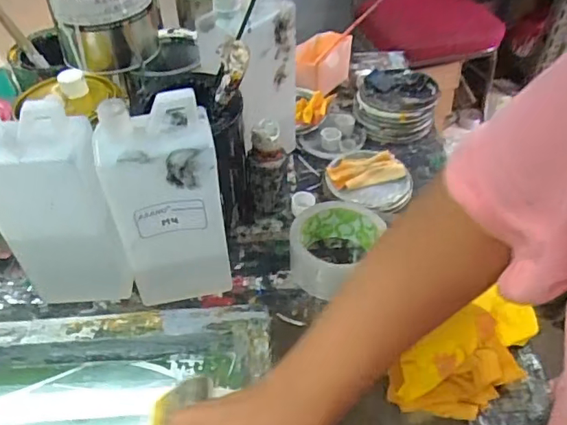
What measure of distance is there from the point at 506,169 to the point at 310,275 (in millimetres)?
226

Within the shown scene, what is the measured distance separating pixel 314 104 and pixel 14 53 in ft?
1.25

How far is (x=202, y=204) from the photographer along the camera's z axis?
1.457 ft

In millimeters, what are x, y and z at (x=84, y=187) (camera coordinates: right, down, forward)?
(-164, -21, 416)

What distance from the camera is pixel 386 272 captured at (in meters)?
0.38

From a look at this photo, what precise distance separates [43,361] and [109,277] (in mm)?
98

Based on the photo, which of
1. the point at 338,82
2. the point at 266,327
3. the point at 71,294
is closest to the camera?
the point at 266,327

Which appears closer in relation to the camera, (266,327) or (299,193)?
(266,327)

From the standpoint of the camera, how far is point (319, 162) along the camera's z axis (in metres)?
0.69

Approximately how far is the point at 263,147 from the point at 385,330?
0.24 m

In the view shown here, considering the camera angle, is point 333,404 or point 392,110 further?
point 392,110

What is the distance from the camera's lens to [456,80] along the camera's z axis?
1.98 metres

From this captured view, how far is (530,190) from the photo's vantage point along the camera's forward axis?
1.115 ft

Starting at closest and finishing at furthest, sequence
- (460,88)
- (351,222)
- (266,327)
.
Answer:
(266,327), (351,222), (460,88)

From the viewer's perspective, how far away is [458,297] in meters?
0.39

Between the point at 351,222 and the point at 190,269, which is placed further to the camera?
the point at 351,222

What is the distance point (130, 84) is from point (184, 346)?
0.29 metres

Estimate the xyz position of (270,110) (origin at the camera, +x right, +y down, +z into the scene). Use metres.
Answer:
(-0.016, -0.119, 0.616)

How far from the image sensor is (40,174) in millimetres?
399

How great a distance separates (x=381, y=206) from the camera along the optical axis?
2.002 feet

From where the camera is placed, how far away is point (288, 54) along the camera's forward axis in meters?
0.57

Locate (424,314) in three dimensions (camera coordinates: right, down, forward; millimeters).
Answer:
(99, 72, 377)

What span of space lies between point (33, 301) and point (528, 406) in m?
0.48
